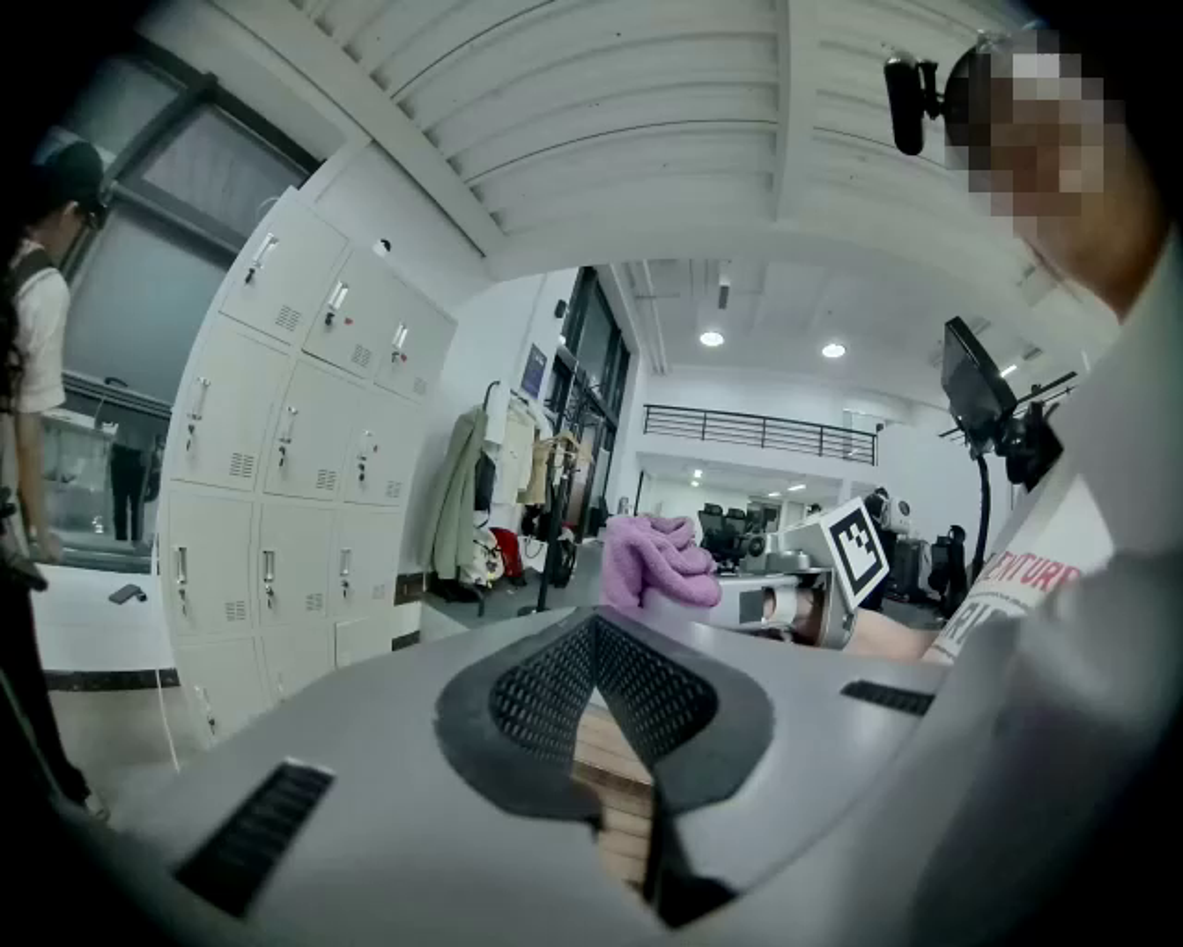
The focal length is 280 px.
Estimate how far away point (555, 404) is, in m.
3.822
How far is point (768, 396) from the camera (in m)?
6.180
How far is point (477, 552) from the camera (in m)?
1.778
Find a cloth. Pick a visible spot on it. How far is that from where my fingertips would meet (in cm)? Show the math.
Where the fingertips would meet: at (612, 599), depth: about 11.0 cm
Cloth: at (647, 550), depth: about 14.8 cm
Ahead = object depth - fingertip depth = 14.8 - 11.0 = 3.8 cm
Right of the fingertips: about 2.2 cm
Down from the fingertips: about -1.0 cm
Total distance = sqrt(ahead^2 + right^2 + down^2) = sqrt(3.8^2 + 2.2^2 + (-1.0)^2) = 4.5 cm
